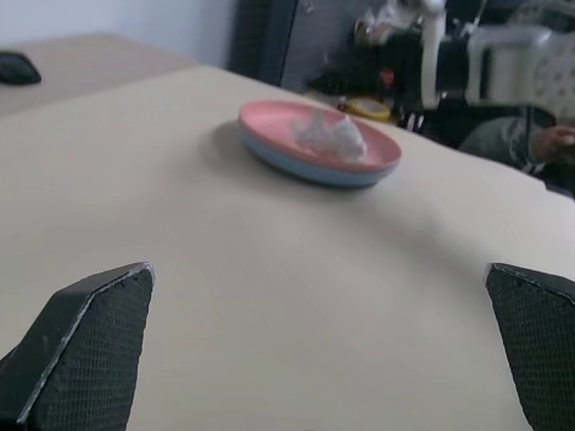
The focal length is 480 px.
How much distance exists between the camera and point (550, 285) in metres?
0.080

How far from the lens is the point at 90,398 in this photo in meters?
0.069

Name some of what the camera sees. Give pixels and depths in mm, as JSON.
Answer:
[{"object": "blue plate", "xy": [300, 169], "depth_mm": 475}]

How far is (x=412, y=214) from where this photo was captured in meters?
0.481

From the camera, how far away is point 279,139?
561 millimetres

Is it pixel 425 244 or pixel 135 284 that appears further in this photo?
pixel 425 244

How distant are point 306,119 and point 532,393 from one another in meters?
0.555

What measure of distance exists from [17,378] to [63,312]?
0.013 meters

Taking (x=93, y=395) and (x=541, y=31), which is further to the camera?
(x=541, y=31)

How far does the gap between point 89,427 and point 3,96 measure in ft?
1.795

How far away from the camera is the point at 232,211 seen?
0.403m

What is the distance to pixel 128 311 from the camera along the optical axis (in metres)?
0.087

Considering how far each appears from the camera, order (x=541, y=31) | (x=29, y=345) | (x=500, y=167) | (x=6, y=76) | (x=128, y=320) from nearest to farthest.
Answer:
(x=29, y=345), (x=128, y=320), (x=541, y=31), (x=6, y=76), (x=500, y=167)

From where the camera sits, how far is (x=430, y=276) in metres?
0.385

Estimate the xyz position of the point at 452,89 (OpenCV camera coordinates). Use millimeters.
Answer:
(138, -105, 408)

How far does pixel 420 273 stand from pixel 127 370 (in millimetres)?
331

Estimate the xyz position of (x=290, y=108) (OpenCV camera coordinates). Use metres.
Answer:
(0.004, -0.134, 0.611)

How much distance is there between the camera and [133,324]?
88mm
